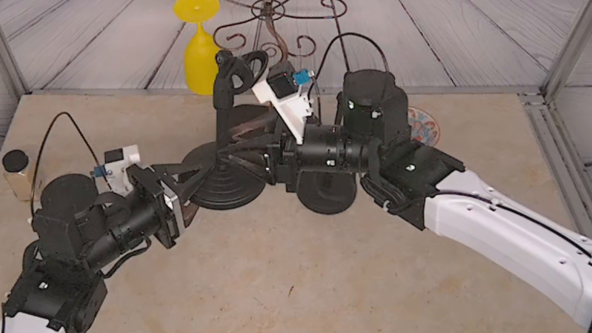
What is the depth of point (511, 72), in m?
1.244
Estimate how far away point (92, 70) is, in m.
1.233
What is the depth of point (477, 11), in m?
1.127
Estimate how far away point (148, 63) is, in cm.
121.8
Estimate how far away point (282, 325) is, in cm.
90.1
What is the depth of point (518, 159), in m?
1.122
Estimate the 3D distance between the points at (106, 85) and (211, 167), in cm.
65.3
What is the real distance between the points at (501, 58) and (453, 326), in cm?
61.1
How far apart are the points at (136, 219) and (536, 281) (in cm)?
41.5
